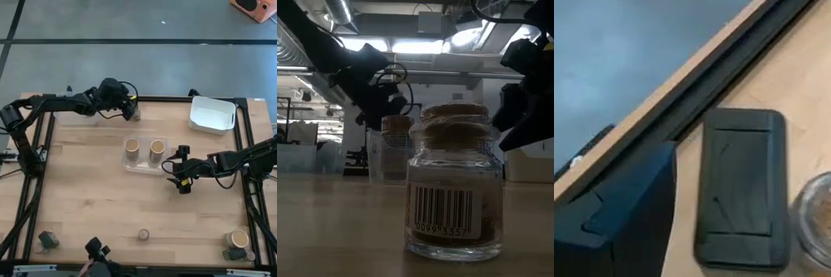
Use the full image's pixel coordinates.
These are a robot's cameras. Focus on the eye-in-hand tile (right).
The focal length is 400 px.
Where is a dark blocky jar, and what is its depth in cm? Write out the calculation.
Position in the image: (741, 190)
Edges: (699, 199), (787, 204)
Size in the image = √((787 − 699)² + (204 − 199)²) = 88 px
Actual size ≈ 3.0 cm
Distance from the camera = focal length × actual size / size in the image = 400 × 3.0 / 88 = 13.6 cm
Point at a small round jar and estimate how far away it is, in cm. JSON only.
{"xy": [825, 229], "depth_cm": 15.9}
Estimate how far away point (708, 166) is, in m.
0.14
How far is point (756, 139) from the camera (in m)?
0.14
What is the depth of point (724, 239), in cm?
12.7
